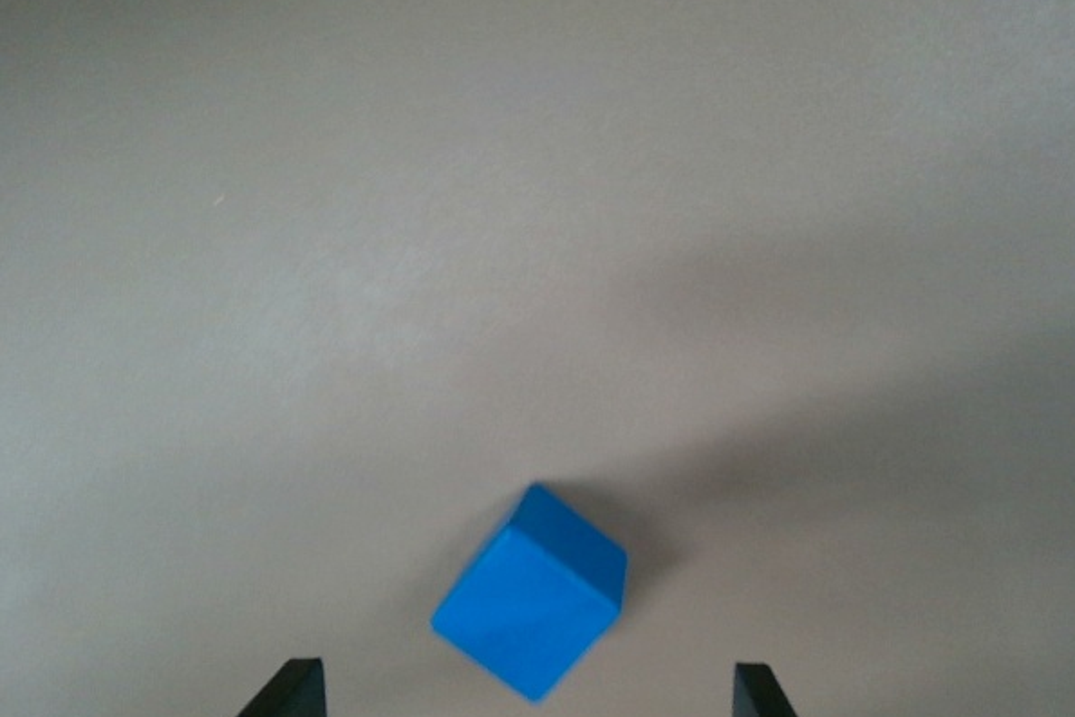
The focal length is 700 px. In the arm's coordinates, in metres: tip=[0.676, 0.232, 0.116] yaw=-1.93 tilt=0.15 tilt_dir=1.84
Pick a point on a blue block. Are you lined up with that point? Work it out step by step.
Blue block: pixel (539, 591)
Spot straight below the gripper: (576, 557)
Gap right in the picture ≈ -0.011 m
Gap up in the picture ≈ -0.010 m
Picture right, in the arm's axes = (cos(yaw), sin(yaw)) = (cos(-1.93), sin(-1.93)) = (-0.352, -0.936)
Picture up, in the arm's axes = (-sin(yaw), cos(yaw)) = (0.936, -0.352)
Move = gap right × picture right + gap up × picture up = -0.011 × (-0.352, -0.936) + (-0.010) × (0.936, -0.352) = (-0.005, 0.014) m
Target = tip + move = (0.676, 0.232) + (-0.005, 0.014) = (0.671, 0.246) m
Distance to move = √((-0.005)² + 0.014²) = 0.015 m
Lined up (within 0.02 m)? 0.015 < 0.02, so yes
